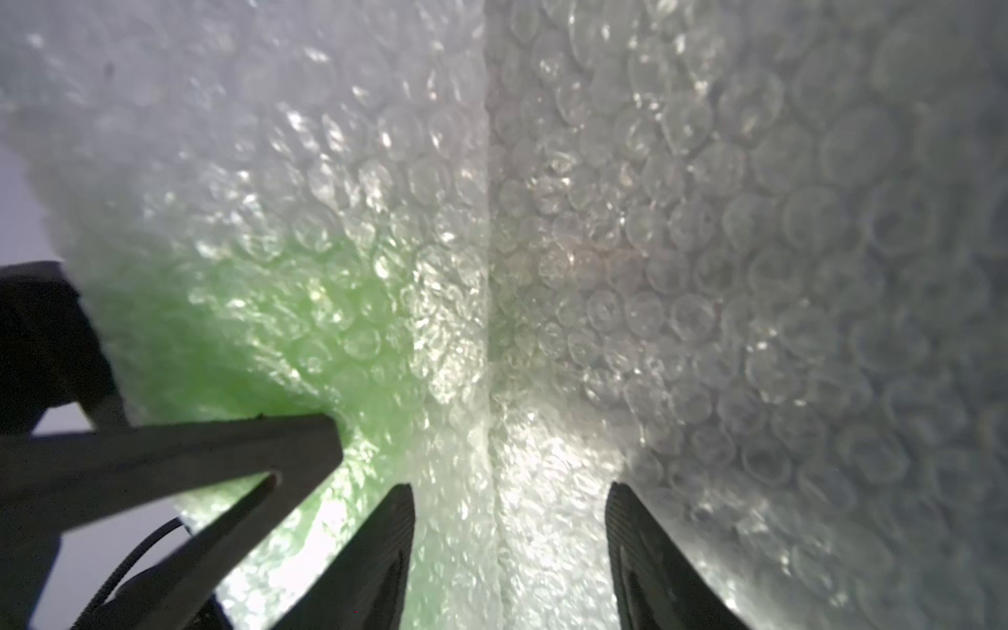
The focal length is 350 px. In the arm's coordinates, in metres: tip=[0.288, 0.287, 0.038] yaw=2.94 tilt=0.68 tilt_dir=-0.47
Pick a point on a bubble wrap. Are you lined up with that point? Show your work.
Bubble wrap: pixel (596, 241)
Where the gripper would land if it went straight down: (545, 468)
Gap right in the image ≈ 0.010 m
Gap up in the image ≈ 0.065 m
Image right, in the arm's axes = (cos(yaw), sin(yaw)) = (cos(2.94), sin(2.94)) = (-0.980, 0.200)
Image up, in the arm's axes = (-sin(yaw), cos(yaw)) = (-0.200, -0.980)
Move = gap right * image right + gap up * image up = 0.010 * (-0.980, 0.200) + 0.065 * (-0.200, -0.980) = (-0.023, -0.062) m
New position = tip + move = (0.288, 0.287) + (-0.023, -0.062) = (0.265, 0.225) m
Distance to move = sqrt((-0.023)^2 + (-0.062)^2) = 0.066 m
Lined up (within 0.02 m)? 0.066 >= 0.02, so no
